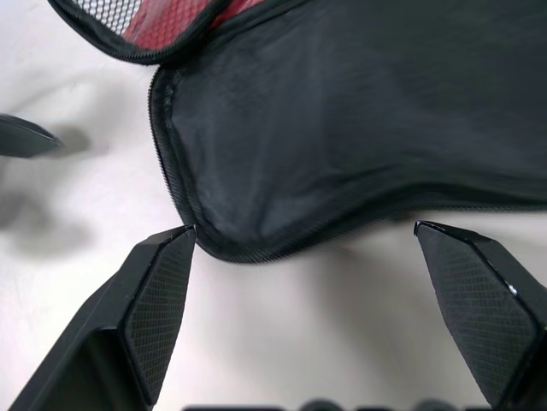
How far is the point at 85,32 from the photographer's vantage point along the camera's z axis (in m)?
0.22

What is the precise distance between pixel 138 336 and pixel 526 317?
72mm

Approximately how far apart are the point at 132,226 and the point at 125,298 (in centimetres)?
12.9

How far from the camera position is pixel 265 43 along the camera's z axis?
0.20m

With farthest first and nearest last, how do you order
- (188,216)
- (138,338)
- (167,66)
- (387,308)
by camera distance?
(167,66) → (188,216) → (387,308) → (138,338)

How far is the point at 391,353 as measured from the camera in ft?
0.37

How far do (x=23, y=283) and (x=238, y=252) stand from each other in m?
0.14

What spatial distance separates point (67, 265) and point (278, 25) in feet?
0.61

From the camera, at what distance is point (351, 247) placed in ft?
0.44

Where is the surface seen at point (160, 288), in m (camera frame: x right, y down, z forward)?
(-0.024, 0.018, 0.074)

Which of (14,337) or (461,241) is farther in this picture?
(14,337)

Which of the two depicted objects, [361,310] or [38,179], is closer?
[361,310]

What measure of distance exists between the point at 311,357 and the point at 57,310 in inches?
5.32

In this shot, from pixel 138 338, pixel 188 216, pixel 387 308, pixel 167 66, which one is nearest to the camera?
pixel 138 338

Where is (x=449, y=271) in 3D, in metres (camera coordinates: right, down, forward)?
(0.047, 0.017, 0.086)

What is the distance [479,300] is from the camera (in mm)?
73

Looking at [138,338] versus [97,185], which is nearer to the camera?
[138,338]

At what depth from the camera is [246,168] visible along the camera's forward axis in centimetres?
16.4

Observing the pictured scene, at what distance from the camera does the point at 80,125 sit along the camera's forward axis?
9.41 inches

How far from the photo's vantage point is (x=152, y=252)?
0.251ft

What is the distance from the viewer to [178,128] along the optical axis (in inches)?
7.63

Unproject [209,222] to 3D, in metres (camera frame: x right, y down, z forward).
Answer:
(-0.028, 0.008, 0.158)

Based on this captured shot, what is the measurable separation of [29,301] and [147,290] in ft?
0.53
